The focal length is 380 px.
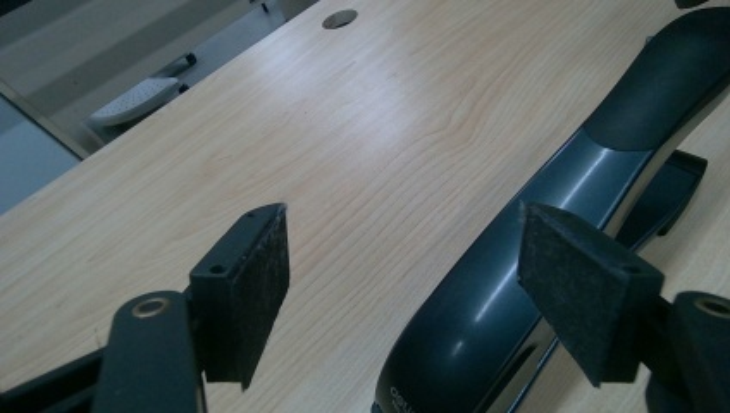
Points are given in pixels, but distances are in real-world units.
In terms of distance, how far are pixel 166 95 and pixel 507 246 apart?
6.461 ft

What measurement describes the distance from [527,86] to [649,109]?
7.26 inches

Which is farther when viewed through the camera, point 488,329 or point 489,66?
point 489,66

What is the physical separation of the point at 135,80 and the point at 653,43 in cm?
151.2

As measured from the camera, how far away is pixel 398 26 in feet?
1.44

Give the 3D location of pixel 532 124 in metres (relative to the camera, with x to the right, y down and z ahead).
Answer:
(0.128, -0.062, 0.286)

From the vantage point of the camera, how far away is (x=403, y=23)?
44.0 cm

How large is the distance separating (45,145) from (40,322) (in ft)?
3.77

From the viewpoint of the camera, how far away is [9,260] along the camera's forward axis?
365 mm

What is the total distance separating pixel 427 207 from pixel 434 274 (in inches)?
2.09

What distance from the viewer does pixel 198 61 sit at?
1988 mm

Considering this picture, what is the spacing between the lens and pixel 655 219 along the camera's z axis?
0.20 metres

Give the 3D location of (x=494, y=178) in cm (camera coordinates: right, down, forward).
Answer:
(9.1, -2.0, 26.5)

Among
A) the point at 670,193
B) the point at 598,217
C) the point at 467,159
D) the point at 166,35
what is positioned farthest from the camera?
the point at 166,35

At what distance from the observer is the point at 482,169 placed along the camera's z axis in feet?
0.89

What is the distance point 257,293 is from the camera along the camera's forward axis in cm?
8.0

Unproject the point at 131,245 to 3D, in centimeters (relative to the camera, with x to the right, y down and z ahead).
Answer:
(-20.8, 3.5, 32.9)

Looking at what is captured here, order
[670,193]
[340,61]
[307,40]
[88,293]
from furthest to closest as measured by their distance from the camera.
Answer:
[307,40] → [340,61] → [88,293] → [670,193]

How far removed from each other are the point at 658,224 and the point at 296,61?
398 mm

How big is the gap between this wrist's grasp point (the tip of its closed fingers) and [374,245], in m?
0.15

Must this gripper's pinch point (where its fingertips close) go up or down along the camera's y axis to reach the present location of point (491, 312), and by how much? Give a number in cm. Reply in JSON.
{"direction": "down", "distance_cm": 3.2}

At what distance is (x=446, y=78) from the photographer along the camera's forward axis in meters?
0.35

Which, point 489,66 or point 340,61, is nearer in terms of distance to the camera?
point 489,66

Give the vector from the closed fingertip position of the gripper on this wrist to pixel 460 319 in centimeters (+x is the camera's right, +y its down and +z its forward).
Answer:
(2.6, 3.5, 2.6)

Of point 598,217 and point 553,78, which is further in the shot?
point 553,78

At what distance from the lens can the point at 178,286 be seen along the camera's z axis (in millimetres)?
283

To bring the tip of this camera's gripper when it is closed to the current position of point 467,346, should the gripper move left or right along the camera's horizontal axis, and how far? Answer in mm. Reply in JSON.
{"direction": "right", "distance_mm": 27}
